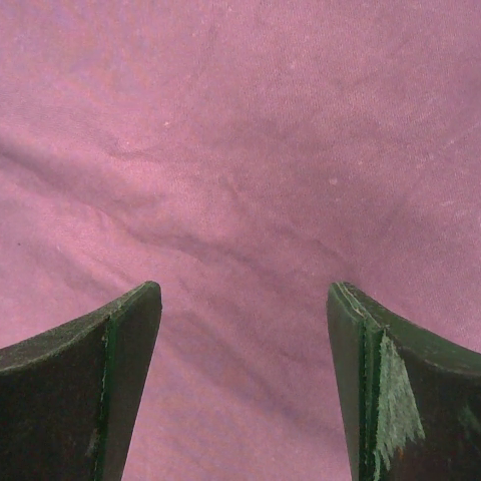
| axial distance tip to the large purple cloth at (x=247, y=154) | 9.0cm |
